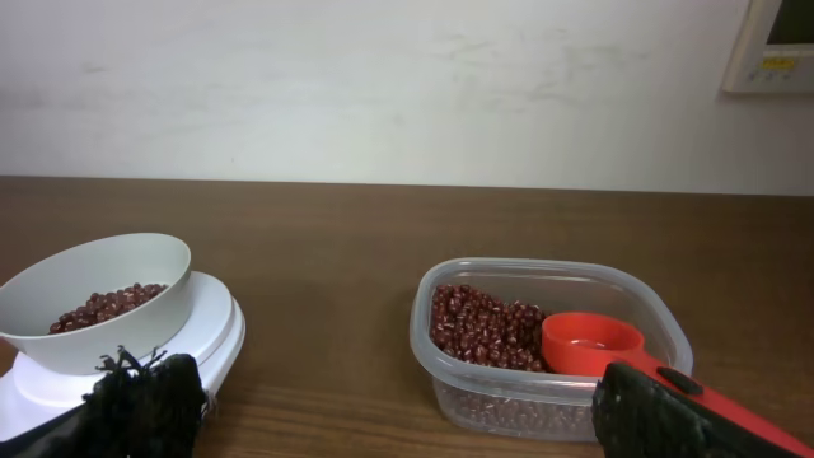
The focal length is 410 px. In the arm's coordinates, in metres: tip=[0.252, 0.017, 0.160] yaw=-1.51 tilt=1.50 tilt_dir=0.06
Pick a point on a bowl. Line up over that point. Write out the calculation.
Bowl: at (96, 302)
Going straight down, the gripper lands: below the picture
Offset right in the picture ≈ -0.246 m
Offset up in the picture ≈ 0.187 m
Picture right, in the arm's axes = (cos(yaw), sin(yaw)) = (cos(-1.51), sin(-1.51)) = (0.061, -0.998)
Picture up, in the arm's axes = (-sin(yaw), cos(yaw)) = (0.998, 0.061)
Move = offset right × picture right + offset up × picture up = -0.246 × (0.061, -0.998) + 0.187 × (0.998, 0.061) = (0.172, 0.257) m
Goal = tip + move = (0.252, 0.017) + (0.172, 0.257) = (0.424, 0.274) m
Length of the move = √(0.172² + 0.257²) = 0.309 m
Lined up already (within 0.02 m)? 0.309 ≥ 0.02, so no
